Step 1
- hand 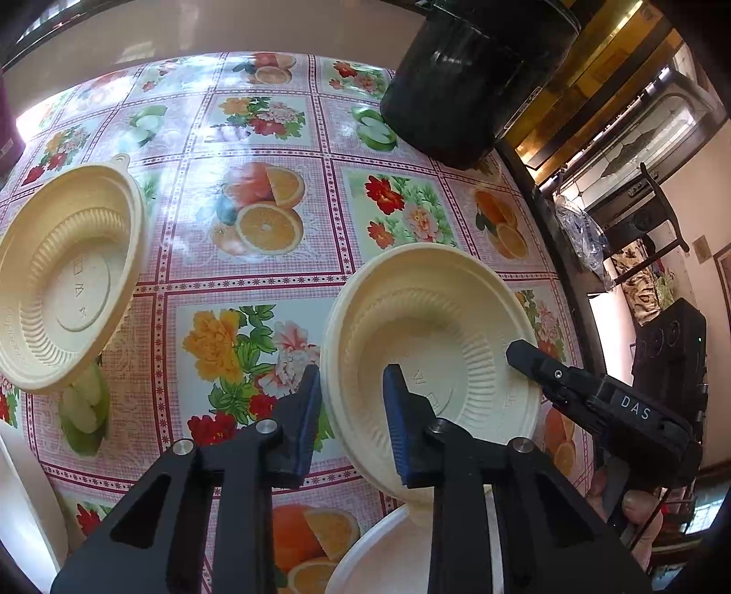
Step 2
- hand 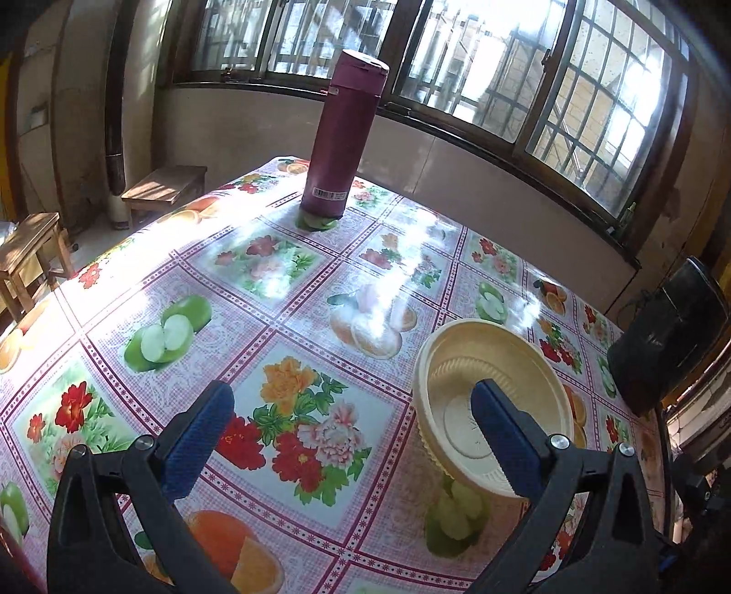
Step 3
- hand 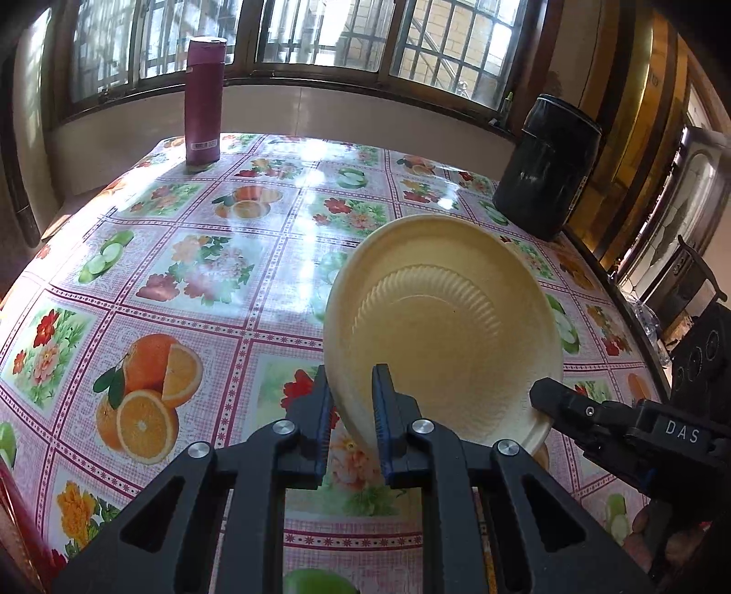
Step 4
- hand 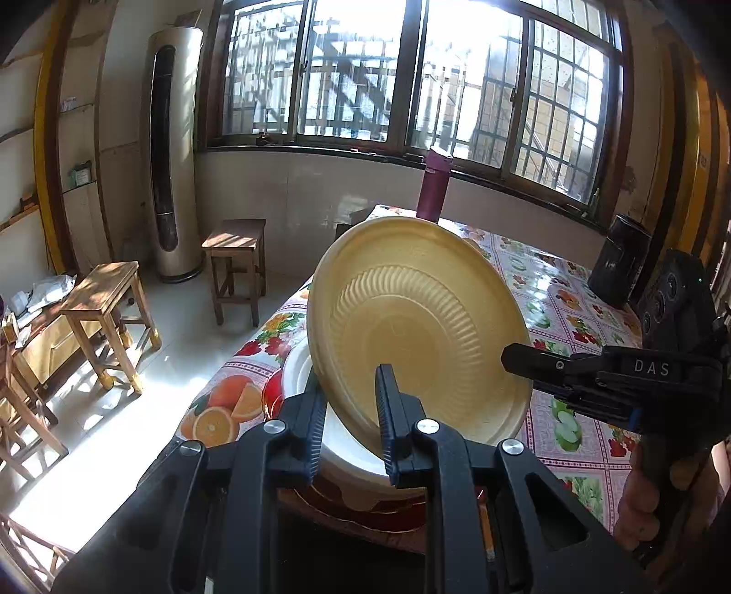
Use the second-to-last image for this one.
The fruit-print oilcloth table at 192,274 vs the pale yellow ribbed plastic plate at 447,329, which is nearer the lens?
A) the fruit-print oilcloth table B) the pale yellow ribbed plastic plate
B
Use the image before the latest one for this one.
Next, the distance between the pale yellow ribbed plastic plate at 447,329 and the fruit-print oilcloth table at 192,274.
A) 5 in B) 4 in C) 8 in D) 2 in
C
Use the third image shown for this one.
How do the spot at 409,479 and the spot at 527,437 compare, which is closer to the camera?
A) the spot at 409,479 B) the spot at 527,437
A
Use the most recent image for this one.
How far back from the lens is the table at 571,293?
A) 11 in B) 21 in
B
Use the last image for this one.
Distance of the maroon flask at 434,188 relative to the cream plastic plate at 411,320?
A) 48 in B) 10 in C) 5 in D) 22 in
D
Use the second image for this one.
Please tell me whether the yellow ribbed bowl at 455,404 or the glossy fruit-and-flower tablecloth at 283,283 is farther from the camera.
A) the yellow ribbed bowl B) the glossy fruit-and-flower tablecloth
B
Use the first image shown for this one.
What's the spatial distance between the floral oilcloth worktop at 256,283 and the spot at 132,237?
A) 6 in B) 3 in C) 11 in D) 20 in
B
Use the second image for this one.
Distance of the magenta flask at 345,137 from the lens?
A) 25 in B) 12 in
B
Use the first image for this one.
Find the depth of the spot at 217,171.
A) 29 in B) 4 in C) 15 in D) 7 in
D
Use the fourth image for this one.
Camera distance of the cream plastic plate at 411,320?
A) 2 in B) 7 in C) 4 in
B
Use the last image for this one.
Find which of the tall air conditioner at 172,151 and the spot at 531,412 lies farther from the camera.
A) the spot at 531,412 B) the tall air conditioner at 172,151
B
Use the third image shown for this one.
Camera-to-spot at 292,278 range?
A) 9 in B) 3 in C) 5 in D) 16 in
A
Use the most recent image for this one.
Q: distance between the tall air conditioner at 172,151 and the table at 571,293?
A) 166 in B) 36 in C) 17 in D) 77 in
D
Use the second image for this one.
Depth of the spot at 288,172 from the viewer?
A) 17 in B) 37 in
A
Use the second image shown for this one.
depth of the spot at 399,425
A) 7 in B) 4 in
A
